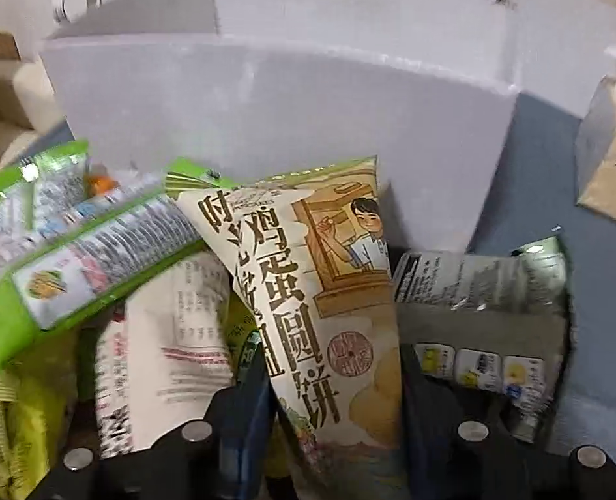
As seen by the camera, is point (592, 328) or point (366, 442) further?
point (592, 328)

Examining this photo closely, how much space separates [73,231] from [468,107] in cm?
16.5

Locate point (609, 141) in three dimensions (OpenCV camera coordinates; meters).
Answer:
(0.195, -0.072, 0.200)

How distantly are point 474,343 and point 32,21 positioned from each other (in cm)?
106.9

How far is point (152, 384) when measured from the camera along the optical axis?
121mm

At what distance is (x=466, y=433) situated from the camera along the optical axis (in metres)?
0.070

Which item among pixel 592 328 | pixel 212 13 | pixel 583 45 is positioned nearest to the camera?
pixel 592 328

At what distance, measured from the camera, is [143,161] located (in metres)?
0.240

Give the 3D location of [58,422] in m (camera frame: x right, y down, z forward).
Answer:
(-0.094, 0.063, 0.118)

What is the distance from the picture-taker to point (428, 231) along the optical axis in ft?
0.611

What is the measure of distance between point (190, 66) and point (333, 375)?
14.8cm

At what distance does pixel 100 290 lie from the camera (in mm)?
132

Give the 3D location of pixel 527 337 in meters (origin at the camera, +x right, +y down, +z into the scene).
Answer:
(0.083, 0.034, 0.134)

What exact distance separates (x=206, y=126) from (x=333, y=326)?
0.139 metres

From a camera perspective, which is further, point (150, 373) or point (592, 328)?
point (592, 328)

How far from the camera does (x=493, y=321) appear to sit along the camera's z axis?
14.3 centimetres

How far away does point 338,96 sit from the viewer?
149 millimetres

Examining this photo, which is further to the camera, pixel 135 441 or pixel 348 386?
pixel 135 441

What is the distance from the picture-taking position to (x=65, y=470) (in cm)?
5.8

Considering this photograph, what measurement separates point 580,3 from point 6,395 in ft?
1.499

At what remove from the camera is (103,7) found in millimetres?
232

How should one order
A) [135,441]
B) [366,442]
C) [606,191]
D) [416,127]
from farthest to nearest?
[606,191]
[416,127]
[135,441]
[366,442]
